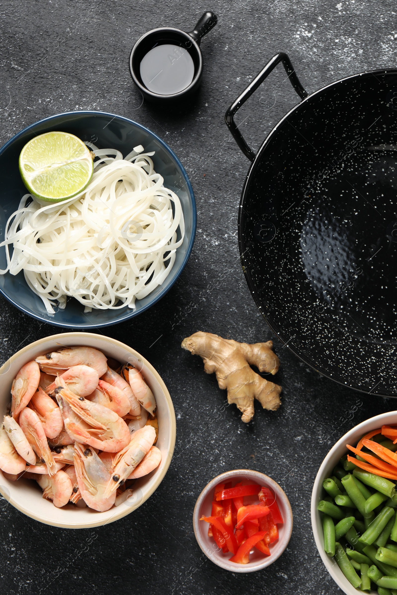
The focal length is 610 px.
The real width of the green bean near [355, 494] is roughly 0.009 m.
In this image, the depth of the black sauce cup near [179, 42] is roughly 0.486 m.
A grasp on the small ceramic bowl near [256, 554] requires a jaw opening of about 0.075 m.
